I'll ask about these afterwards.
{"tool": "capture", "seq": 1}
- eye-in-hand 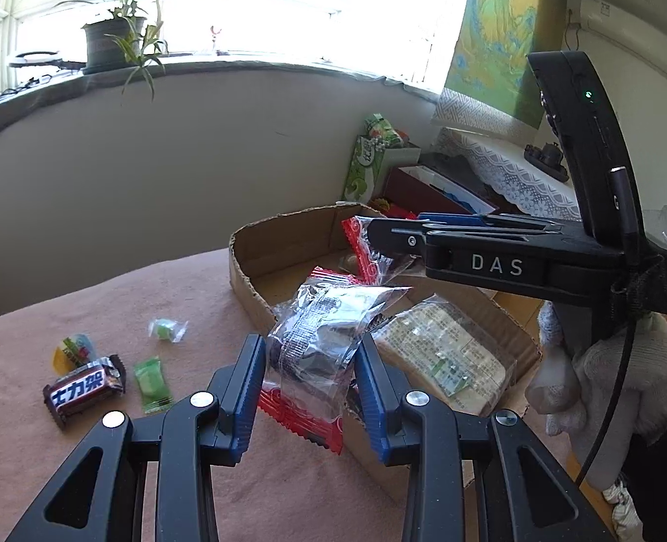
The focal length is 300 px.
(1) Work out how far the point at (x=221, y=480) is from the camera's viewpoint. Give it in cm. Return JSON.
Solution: {"result_cm": 15.4}
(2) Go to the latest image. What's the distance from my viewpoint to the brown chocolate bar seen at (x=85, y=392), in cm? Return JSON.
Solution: {"result_cm": 15.0}
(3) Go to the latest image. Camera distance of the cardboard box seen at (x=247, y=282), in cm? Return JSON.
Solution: {"result_cm": 20.9}
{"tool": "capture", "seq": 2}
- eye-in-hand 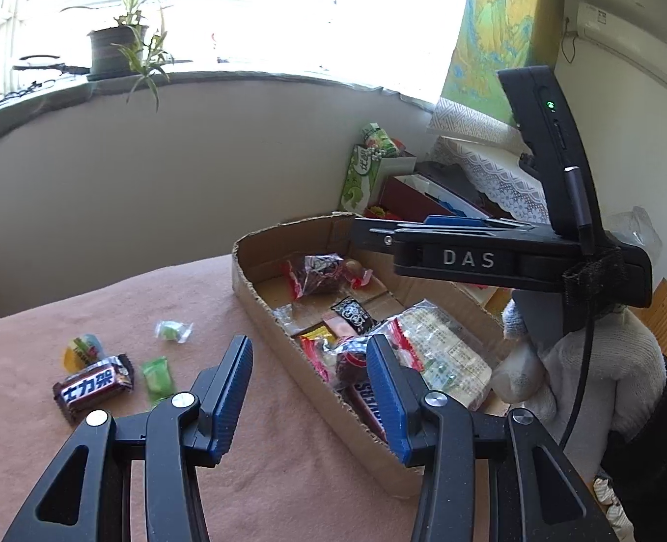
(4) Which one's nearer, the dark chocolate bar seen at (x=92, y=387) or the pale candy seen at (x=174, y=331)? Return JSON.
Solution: {"result": "dark chocolate bar"}
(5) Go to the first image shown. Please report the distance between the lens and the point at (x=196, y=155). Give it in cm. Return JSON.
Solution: {"result_cm": 59.8}
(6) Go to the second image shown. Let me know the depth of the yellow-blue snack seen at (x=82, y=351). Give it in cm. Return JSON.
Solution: {"result_cm": 18.2}
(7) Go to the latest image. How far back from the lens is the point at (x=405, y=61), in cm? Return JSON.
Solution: {"result_cm": 164.5}
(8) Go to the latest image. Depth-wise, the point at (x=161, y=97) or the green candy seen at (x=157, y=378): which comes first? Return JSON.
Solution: {"result": "green candy seen at (x=157, y=378)"}
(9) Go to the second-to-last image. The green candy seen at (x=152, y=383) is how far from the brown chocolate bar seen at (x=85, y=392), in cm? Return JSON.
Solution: {"result_cm": 5.7}
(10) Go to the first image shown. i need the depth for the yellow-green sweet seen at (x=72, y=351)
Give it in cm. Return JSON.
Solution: {"result_cm": 16.8}
